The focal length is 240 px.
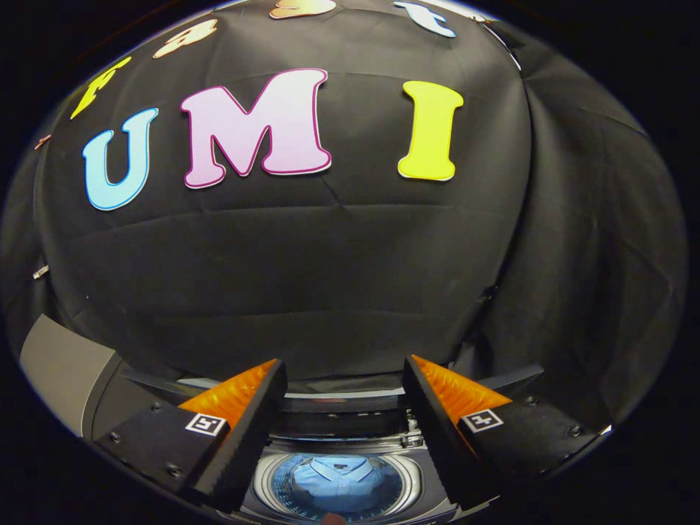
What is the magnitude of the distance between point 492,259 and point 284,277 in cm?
58.8

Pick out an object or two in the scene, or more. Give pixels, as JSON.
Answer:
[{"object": "blue shirt", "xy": [337, 477]}, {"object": "small square black-and-white coded tag", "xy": [205, 424]}, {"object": "washing machine", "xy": [340, 430]}]

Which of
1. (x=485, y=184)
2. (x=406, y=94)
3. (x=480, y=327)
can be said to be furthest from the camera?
(x=480, y=327)

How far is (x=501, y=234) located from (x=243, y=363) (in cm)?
94.0

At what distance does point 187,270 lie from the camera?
0.52 metres

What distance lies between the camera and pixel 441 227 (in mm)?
549

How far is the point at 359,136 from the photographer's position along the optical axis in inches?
16.75

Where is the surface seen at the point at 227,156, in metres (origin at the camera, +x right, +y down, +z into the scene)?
(-0.268, -0.268, 0.411)

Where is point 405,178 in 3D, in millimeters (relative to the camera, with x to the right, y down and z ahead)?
(124, -215, 483)

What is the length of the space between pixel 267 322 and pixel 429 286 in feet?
1.53

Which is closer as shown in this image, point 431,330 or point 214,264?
point 214,264

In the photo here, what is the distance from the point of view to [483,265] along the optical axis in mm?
611

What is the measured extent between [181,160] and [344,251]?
0.48 meters

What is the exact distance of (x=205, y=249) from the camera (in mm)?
509

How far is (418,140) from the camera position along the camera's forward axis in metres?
0.44

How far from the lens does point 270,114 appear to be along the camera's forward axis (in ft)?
1.23

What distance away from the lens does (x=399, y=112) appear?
399 mm

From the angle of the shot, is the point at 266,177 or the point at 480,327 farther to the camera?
the point at 480,327
